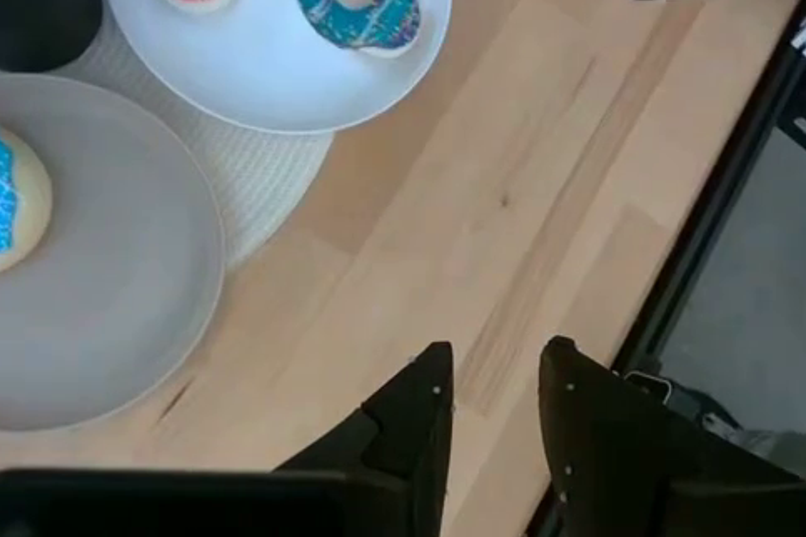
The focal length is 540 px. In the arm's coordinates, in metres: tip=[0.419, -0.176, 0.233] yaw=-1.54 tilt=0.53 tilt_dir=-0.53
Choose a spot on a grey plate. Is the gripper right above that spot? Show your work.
Grey plate: at (30, 349)
Where the gripper would land: (335, 339)
Gap right in the image ≈ -0.163 m
Gap up in the image ≈ -0.004 m
Image right, in the arm's axes = (cos(yaw), sin(yaw)) = (cos(-1.54), sin(-1.54)) = (0.031, -1.000)
Image up, in the arm's axes = (-sin(yaw), cos(yaw)) = (1.000, 0.031)
Move = gap right * image right + gap up * image up = -0.163 * (0.031, -1.000) + (-0.004) * (1.000, 0.031) = (-0.009, 0.163) m
New position = tip + move = (0.419, -0.176) + (-0.009, 0.163) = (0.410, -0.013) m
Length of the move = sqrt((-0.009)^2 + 0.163^2) = 0.163 m
Lined up (within 0.02 m)? 0.163 >= 0.02, so no
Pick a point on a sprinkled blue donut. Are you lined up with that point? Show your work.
Sprinkled blue donut: at (379, 24)
Where the gripper would land: (335, 339)
Gap right in the image ≈ 0.020 m
Gap up in the image ≈ 0.188 m
Image right, in the arm's axes = (cos(yaw), sin(yaw)) = (cos(-1.54), sin(-1.54)) = (0.031, -1.000)
Image up, in the arm's axes = (-sin(yaw), cos(yaw)) = (1.000, 0.031)
Move = gap right * image right + gap up * image up = 0.020 * (0.031, -1.000) + 0.188 * (1.000, 0.031) = (0.189, -0.014) m
New position = tip + move = (0.419, -0.176) + (0.189, -0.014) = (0.608, -0.190) m
Length of the move = sqrt(0.189^2 + (-0.014)^2) = 0.190 m
Lined up (within 0.02 m)? 0.190 >= 0.02, so no
